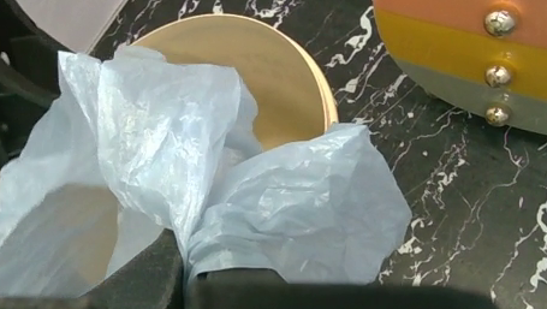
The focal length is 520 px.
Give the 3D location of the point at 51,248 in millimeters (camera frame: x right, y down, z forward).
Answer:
(-78, 33, 176)

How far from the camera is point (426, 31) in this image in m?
0.444

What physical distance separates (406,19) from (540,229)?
23.9 centimetres

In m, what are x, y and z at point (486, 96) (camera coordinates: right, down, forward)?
(0.195, -0.053, 0.496)

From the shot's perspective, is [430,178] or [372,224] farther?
[430,178]

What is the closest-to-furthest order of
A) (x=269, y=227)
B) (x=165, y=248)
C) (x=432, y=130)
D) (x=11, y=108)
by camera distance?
(x=165, y=248) < (x=269, y=227) < (x=11, y=108) < (x=432, y=130)

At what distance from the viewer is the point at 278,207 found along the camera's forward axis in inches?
4.95

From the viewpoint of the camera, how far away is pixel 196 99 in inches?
5.75

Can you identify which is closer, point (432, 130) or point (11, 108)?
point (11, 108)

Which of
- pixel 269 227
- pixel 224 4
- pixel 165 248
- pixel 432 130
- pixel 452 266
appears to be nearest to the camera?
pixel 165 248

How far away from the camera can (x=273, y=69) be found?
1.465 feet

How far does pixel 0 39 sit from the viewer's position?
0.340 meters

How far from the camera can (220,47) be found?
0.450 meters

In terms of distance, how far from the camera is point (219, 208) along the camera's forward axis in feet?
0.407

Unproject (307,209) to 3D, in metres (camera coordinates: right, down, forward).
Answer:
(0.008, 0.013, 0.128)

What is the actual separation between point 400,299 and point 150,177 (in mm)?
108

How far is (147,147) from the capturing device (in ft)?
0.460

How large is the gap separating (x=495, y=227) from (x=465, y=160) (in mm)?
74

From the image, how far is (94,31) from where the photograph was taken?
84.6 cm

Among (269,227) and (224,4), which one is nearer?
(269,227)

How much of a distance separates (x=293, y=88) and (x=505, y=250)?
0.261 metres

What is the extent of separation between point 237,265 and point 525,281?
476 mm

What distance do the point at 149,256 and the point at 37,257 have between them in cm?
9.9
